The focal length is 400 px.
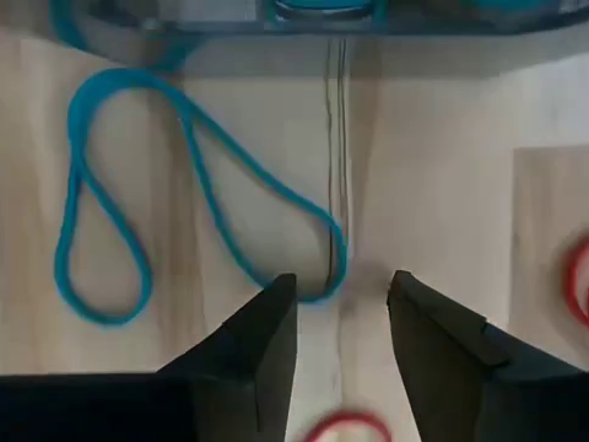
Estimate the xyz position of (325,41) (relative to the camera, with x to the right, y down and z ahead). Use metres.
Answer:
(0.008, -0.046, 0.102)

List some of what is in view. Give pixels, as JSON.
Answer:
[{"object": "loose teal band", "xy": [117, 217]}]

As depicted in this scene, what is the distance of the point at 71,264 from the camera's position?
116 mm

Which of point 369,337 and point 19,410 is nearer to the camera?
point 19,410

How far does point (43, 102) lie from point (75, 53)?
16 mm

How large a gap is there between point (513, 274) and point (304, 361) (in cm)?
6.5

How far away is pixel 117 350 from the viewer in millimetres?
120

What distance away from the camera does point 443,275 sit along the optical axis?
111 mm

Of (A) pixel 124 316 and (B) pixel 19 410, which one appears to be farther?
(A) pixel 124 316

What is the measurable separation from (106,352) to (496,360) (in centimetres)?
10.7

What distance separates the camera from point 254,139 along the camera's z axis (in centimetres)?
10.8

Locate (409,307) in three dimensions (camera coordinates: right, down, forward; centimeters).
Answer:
(2.5, 1.9, 8.5)

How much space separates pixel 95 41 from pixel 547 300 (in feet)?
0.467

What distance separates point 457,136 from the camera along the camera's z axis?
0.105 metres

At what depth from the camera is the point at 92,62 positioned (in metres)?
0.108

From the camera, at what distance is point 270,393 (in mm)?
67

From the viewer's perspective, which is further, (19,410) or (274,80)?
(274,80)

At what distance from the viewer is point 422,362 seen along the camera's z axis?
0.079m
